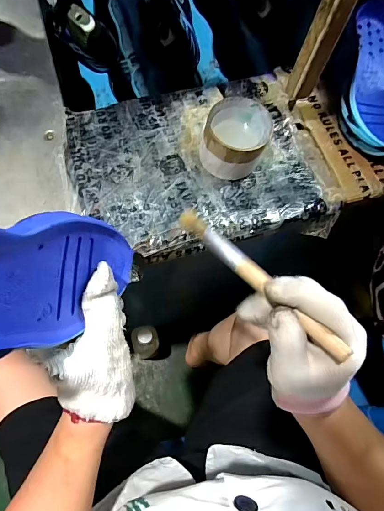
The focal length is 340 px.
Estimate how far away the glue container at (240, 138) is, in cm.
42.9
